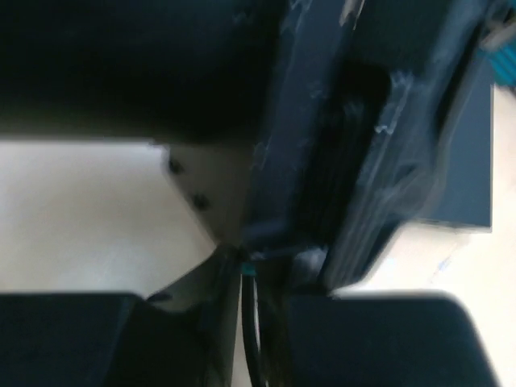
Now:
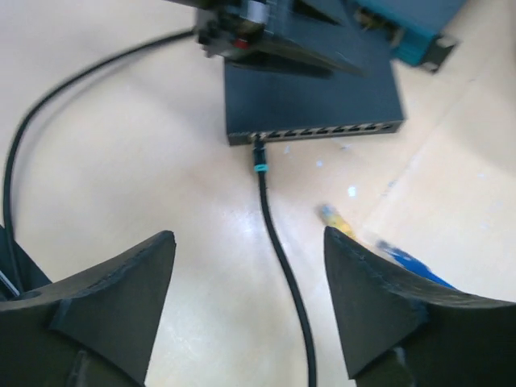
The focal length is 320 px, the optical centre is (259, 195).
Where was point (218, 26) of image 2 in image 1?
moved
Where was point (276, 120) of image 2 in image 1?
hidden
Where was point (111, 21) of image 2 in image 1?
out of view
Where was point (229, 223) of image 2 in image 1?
hidden
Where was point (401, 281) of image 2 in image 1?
on the gripper
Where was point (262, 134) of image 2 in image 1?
hidden
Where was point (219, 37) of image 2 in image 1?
moved
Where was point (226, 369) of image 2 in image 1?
out of view
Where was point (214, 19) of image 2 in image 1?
moved
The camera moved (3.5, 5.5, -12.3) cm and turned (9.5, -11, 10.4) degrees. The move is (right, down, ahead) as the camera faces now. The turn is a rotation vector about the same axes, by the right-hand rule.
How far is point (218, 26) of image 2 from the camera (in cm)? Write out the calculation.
Match in image 1: it moved, so can't triangulate
Depth by eye ≈ 16.3 cm
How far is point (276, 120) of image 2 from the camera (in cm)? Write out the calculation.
Match in image 1: hidden, so can't triangulate
Depth by eye ≈ 27.6 cm
